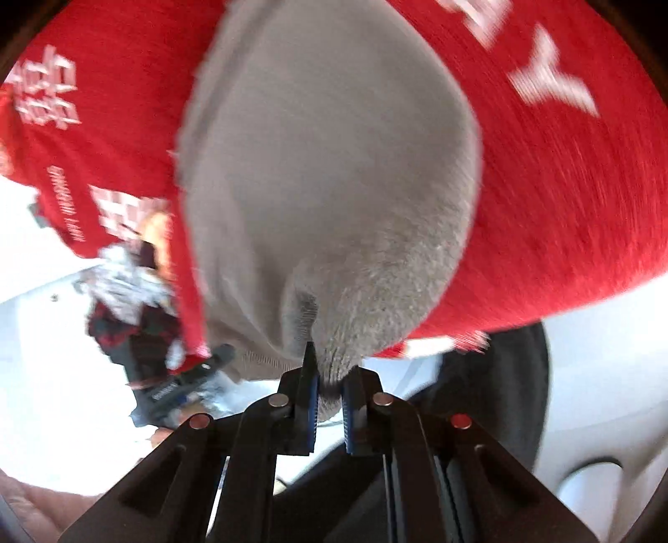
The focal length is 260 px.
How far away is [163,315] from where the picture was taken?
0.866 metres

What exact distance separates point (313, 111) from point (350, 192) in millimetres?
49

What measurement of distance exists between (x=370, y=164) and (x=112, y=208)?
0.893 m

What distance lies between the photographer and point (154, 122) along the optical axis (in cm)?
39.0

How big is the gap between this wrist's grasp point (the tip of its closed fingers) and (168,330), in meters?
0.979

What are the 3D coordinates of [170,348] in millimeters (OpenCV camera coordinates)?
(-612, 264, 850)

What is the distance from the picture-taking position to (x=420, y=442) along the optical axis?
49 mm

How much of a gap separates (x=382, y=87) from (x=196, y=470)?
0.141 metres

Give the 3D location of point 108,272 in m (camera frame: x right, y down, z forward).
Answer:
(-0.897, -0.033, 0.772)

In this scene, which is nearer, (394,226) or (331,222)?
(394,226)

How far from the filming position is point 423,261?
0.286 ft

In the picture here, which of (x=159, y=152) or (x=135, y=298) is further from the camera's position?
(x=135, y=298)

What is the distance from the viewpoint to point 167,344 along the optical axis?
850 mm

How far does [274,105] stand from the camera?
0.127 meters

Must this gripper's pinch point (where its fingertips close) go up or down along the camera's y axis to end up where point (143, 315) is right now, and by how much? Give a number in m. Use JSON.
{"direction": "down", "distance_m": 0.101}

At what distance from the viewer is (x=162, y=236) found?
2.535ft

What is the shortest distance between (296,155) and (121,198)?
785mm

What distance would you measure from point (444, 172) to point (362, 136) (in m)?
0.041

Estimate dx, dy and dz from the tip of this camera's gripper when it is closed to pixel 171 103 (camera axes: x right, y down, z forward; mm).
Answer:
(-323, -404, 233)

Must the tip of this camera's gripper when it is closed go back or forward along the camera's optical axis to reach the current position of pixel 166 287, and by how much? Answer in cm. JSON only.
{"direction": "forward", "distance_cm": 69.5}

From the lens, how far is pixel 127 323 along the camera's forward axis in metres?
0.770

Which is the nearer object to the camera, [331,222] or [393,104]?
[393,104]

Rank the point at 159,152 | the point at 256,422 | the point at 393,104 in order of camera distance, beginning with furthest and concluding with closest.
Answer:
the point at 159,152, the point at 393,104, the point at 256,422

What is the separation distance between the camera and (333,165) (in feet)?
0.365

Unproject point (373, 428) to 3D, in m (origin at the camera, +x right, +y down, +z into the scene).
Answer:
(0.013, 0.041, 0.062)

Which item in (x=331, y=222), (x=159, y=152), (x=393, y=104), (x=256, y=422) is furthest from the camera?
(x=159, y=152)

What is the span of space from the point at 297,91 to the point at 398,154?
0.073 metres
